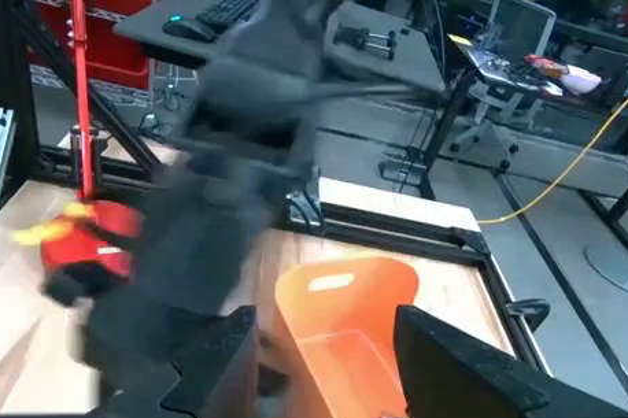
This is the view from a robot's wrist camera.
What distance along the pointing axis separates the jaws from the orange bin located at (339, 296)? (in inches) 14.6 in forward.
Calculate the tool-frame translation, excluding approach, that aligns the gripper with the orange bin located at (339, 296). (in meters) Move the gripper 0.045 m to the right and 0.180 m down.
